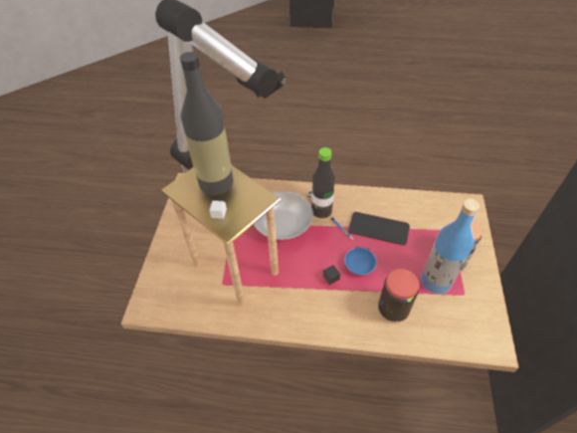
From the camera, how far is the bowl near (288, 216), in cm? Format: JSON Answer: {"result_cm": 126}
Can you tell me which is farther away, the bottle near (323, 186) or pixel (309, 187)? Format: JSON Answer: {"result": "pixel (309, 187)"}
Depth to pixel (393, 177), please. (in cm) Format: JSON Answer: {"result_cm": 231}
